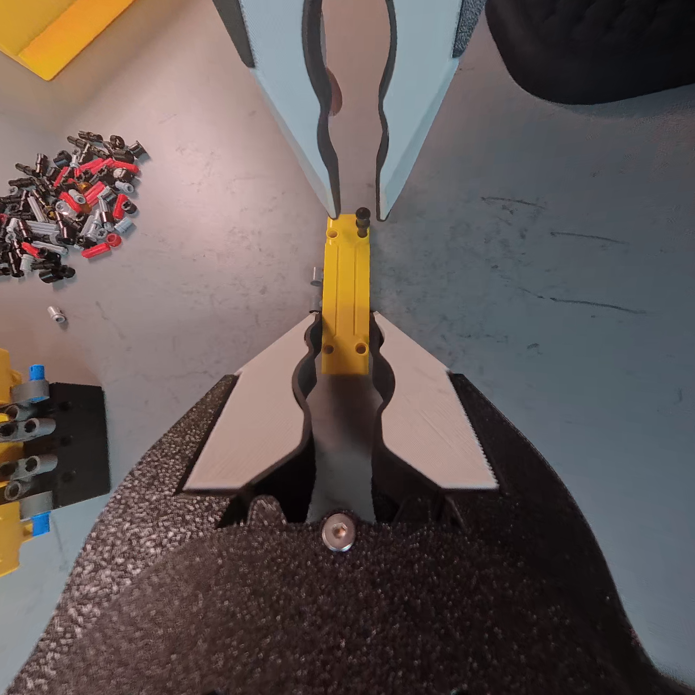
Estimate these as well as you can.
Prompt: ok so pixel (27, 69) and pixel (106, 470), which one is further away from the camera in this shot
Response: Pixel (27, 69).

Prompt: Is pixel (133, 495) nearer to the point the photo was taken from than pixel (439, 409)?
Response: Yes.

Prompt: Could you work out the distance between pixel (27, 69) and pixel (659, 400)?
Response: 46.8 centimetres.

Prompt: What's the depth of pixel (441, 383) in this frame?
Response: 9.3 centimetres.

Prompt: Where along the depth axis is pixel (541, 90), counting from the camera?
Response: 17.1 centimetres.

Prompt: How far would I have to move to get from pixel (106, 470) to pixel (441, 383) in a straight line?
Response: 17.1 centimetres.

